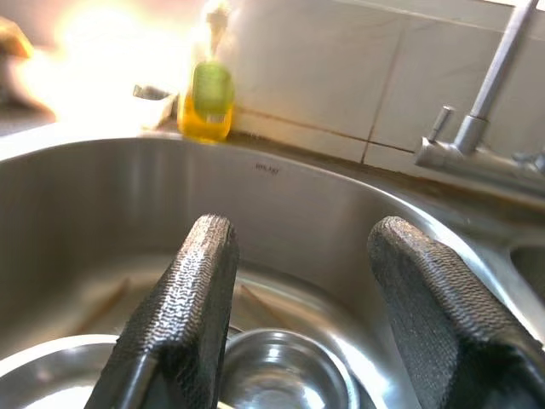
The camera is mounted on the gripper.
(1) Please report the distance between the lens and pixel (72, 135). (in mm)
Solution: 379
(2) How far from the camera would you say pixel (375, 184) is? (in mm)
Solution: 426
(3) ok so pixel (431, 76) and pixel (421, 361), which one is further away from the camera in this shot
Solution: pixel (431, 76)
